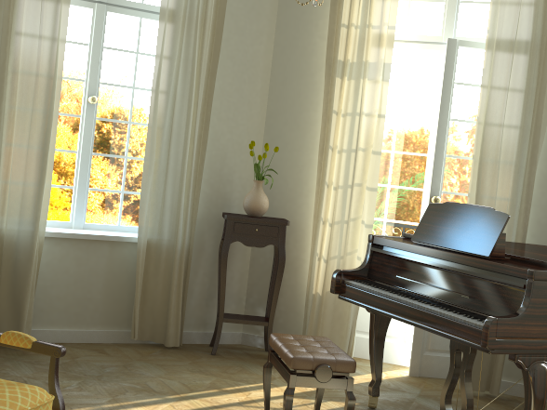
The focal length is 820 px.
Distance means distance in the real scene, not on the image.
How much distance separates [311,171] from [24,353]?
2.68 metres

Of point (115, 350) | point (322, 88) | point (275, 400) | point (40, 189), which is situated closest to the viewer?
point (275, 400)

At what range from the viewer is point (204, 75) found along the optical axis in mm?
6533

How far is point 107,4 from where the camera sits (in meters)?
6.64

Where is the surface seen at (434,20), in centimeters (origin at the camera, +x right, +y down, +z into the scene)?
(134, -153, 687)

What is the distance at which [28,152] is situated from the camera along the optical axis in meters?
5.90

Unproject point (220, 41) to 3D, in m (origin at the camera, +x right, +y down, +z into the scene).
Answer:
(-0.43, -1.31, 6.54)

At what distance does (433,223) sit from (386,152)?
1.97 meters

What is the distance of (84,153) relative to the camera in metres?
6.61

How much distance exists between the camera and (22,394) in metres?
3.12

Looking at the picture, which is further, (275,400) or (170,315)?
(170,315)

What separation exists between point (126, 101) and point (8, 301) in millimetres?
1886

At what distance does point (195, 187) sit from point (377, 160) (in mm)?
1462

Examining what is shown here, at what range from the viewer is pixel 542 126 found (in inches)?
242

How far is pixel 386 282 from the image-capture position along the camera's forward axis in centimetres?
529

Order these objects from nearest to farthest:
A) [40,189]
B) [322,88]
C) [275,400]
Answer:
[275,400], [40,189], [322,88]

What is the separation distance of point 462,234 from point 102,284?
2.98 m

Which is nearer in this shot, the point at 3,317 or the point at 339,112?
the point at 3,317

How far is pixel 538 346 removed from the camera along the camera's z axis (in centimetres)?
425

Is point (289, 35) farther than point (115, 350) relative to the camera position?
Yes

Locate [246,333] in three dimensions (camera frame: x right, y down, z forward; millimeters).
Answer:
(-228, 1094, 7057)

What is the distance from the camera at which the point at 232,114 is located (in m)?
6.85

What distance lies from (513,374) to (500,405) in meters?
0.43
